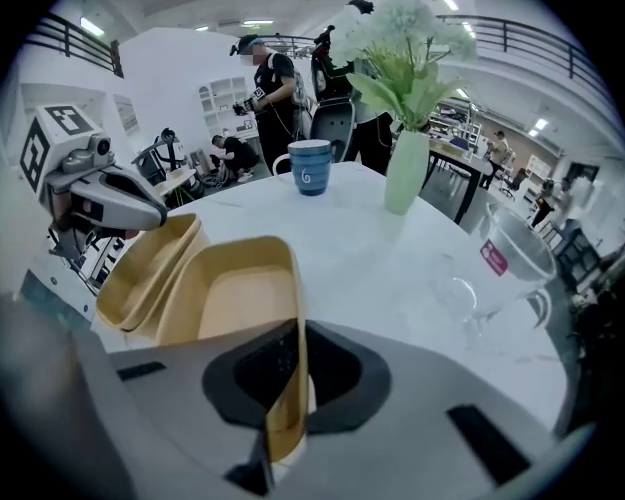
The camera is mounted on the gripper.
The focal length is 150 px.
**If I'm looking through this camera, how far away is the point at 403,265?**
Depth: 16.5 centimetres.

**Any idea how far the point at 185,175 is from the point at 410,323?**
138.6 centimetres or so.

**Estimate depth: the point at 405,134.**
Depth: 15.7 centimetres.

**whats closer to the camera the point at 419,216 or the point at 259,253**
The point at 259,253 is in front.

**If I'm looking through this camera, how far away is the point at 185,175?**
Looks like 82.6 centimetres.

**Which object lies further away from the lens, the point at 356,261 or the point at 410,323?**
The point at 356,261 sits farther back.

